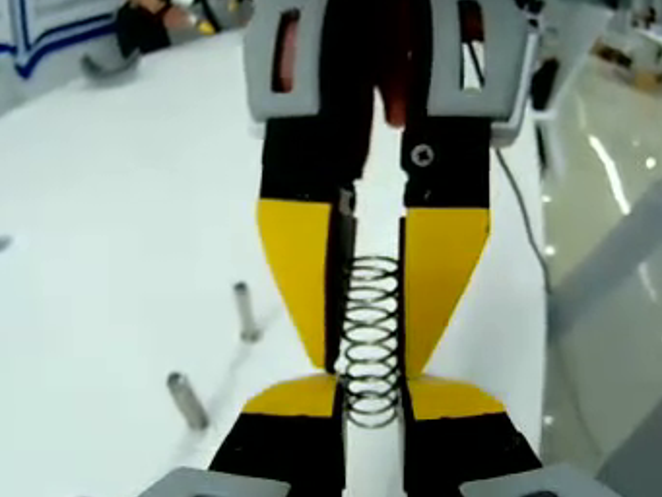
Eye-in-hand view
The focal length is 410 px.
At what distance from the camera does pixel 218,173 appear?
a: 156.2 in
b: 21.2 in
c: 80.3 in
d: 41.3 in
b
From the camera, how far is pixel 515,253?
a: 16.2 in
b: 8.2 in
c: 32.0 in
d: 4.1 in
a
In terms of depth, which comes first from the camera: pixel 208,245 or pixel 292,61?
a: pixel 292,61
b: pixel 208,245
a
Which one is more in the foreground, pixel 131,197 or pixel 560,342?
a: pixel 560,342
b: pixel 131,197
a
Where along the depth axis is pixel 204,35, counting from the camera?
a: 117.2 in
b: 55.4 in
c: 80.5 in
b
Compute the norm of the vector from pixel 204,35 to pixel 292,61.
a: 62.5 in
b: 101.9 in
a
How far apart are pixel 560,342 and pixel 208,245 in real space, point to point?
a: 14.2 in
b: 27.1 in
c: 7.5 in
a
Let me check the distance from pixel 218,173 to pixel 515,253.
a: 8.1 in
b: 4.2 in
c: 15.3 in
c
